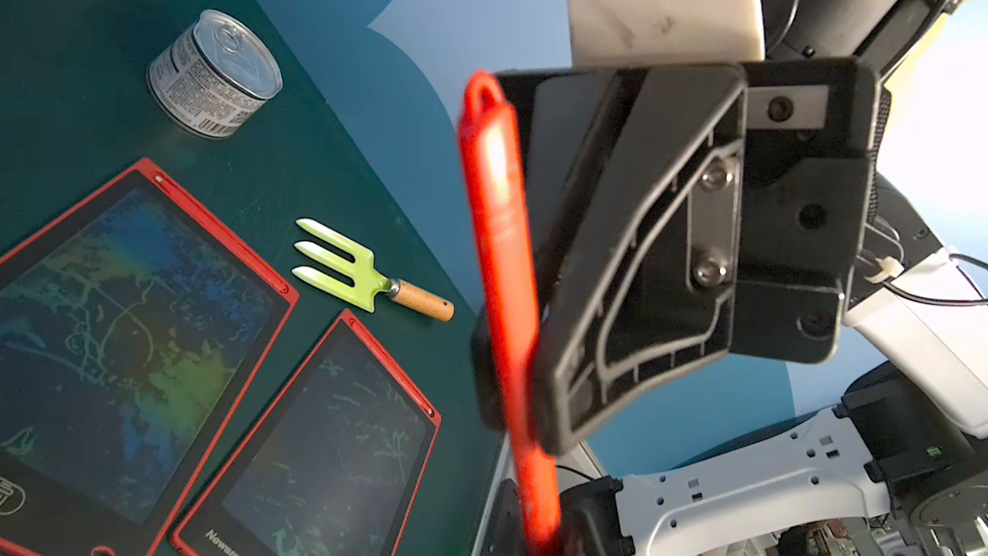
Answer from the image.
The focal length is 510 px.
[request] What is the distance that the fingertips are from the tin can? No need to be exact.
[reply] 41 cm
